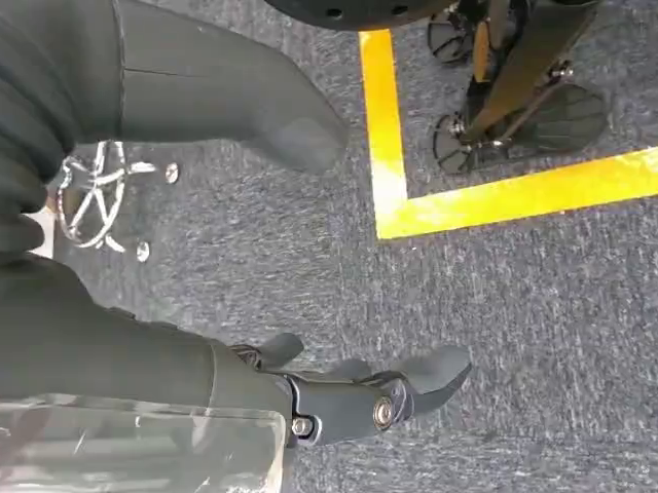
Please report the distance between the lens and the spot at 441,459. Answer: 669 millimetres
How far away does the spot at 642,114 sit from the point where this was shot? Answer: 560 millimetres
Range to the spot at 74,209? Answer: 1225 millimetres
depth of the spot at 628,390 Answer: 542 millimetres
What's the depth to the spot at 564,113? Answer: 601 millimetres
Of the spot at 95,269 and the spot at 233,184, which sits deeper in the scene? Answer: the spot at 95,269
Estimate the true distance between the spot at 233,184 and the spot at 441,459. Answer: 671 millimetres
